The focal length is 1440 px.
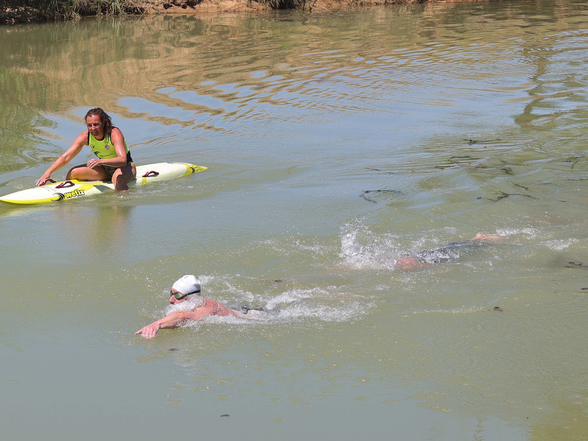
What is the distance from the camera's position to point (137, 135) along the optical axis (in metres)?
22.9

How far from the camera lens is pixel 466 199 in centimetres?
1538

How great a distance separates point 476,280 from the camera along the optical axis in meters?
11.6

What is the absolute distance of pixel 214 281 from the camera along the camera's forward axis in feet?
39.3

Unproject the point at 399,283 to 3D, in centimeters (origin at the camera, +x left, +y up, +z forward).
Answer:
(-85, -51, 1161)

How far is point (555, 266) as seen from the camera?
39.3 ft

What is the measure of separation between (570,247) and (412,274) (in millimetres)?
1671

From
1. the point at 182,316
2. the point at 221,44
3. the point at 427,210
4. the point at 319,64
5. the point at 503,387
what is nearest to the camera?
the point at 503,387

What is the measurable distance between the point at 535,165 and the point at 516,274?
5981 mm

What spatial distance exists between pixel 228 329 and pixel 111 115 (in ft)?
50.3

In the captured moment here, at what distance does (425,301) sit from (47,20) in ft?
135

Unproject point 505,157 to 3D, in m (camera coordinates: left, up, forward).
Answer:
(-2.68, 0.79, 18.25)

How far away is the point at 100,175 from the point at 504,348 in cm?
917

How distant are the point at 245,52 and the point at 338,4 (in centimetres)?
1990

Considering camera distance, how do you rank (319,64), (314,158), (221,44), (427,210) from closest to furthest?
(427,210) → (314,158) → (319,64) → (221,44)

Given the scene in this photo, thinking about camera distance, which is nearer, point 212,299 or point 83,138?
point 212,299

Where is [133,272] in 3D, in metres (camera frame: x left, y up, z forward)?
(1.40, -0.45, 12.48)

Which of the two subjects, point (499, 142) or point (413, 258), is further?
point (499, 142)

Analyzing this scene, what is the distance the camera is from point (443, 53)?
34.7 m

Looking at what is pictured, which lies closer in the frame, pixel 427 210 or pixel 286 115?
pixel 427 210

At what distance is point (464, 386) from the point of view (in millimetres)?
8703

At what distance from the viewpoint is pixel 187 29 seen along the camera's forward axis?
1839 inches

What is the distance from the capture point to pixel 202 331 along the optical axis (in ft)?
33.5
